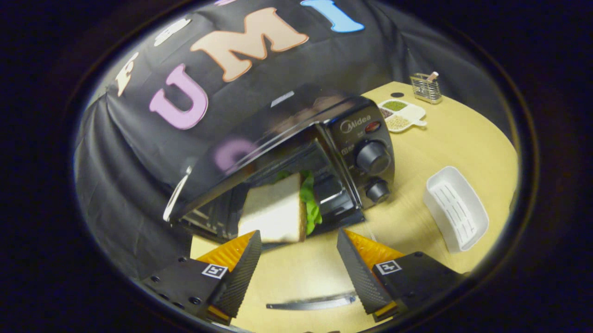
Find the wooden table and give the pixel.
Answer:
(463, 148)

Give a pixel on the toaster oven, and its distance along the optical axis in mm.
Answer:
[324, 152], 132 mm

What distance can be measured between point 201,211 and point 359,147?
0.890 feet

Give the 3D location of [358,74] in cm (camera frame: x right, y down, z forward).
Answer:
(23.6, -45.8, 45.7)

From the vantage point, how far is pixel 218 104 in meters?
0.49

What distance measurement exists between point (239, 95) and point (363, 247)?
0.63m

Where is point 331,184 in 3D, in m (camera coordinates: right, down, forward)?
(0.053, 0.024, 0.252)

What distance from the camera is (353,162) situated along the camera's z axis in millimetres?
138

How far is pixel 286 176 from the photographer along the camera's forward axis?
21.5 centimetres

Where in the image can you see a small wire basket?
[426,87]

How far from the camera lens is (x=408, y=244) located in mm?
150

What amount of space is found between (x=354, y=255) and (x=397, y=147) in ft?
0.94

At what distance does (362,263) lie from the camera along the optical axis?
7.4 centimetres

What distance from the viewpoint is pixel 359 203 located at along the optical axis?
194mm

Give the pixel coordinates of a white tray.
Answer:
(456, 210)

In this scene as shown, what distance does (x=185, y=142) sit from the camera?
1.874ft

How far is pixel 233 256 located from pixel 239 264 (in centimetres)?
1.1

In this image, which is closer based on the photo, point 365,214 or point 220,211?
point 365,214

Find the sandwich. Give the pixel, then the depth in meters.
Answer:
(275, 210), 0.177 meters

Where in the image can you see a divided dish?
(402, 114)

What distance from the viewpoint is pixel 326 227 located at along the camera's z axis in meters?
0.21

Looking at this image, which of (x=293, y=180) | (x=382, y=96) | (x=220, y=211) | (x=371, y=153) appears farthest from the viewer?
(x=382, y=96)

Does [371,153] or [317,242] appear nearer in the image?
[371,153]
